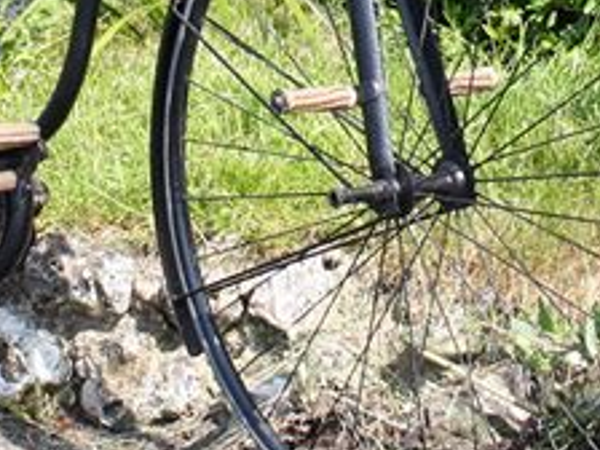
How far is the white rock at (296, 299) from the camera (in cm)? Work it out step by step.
Edges: (247, 308), (346, 262)
Actual span ~ 18.1 cm
Span in the image = sqrt((346 - 247)**2 + (308 - 262)**2) = 109 px
Focal length ~ 2420 px
Distance = focal length * actual span / span in the image = 2420 * 18.1 / 109 = 401.9 cm
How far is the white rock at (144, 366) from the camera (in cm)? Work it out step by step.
Edges: (74, 380), (214, 380)
Actual span ~ 23.5 cm
Span in the image = 214 - 74 = 140 px
Distance = focal length * actual span / span in the image = 2420 * 23.5 / 140 = 406.2 cm
